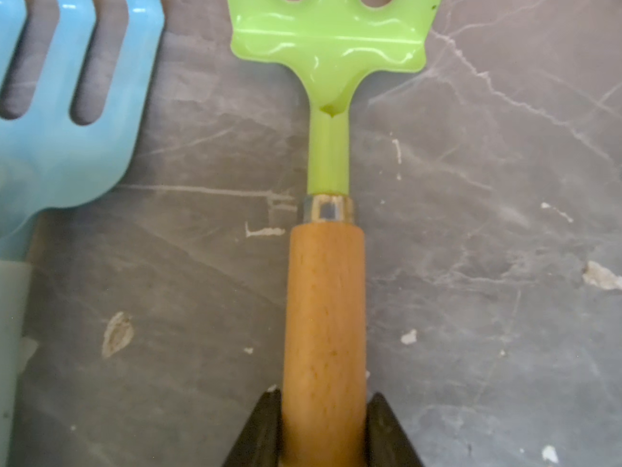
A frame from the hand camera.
camera depth of the spot at x=590, y=247: 0.112 m
measured depth of the spot at x=205, y=179: 0.115 m
depth at the spot at x=164, y=160: 0.116 m
the spot at x=18, y=197 z distance from camera: 0.106 m
d(the spot at x=164, y=160, the spot at x=511, y=378): 0.139 m
depth reading for the spot at x=66, y=46: 0.118 m
estimated 3D distance, the spot at x=205, y=179 to the spot at x=590, y=247: 0.139 m
depth at the spot at x=31, y=31: 0.123 m
